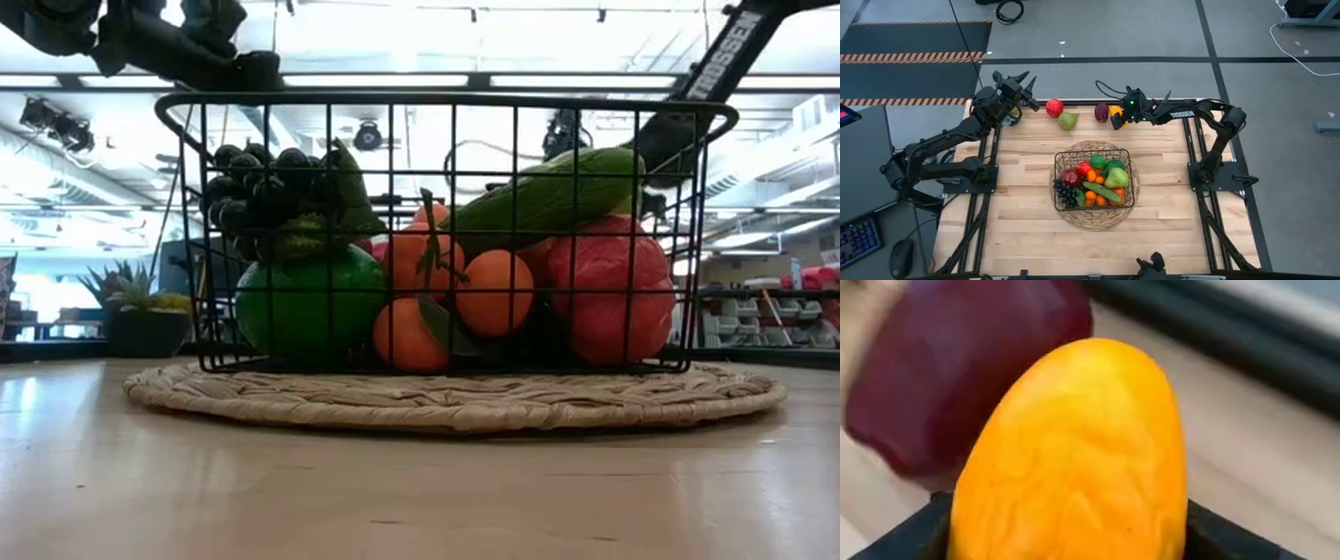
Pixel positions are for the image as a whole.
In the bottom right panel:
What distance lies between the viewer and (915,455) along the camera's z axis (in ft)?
0.399

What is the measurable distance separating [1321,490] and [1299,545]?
0.063ft

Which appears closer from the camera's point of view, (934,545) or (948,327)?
(934,545)

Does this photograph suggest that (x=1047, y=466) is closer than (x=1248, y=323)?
Yes

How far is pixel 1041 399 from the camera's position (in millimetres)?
86

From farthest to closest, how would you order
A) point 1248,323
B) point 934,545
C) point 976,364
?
point 1248,323
point 976,364
point 934,545

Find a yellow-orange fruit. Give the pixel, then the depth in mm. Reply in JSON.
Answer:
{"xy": [1063, 513], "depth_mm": 76}

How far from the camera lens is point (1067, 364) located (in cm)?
9.1

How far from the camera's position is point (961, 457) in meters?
0.124

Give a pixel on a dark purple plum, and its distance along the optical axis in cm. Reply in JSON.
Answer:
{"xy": [961, 356], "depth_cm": 11.9}

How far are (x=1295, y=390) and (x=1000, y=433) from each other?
114 mm

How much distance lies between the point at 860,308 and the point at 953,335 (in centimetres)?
11.8

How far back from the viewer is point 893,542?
0.237 feet

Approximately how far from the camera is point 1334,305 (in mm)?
175

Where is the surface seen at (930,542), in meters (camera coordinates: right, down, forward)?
(-0.028, 0.021, 0.075)

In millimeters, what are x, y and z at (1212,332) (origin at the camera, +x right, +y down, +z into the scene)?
(41, -30, 163)

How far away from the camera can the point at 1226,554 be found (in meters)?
0.079

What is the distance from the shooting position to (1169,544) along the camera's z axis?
0.083 meters
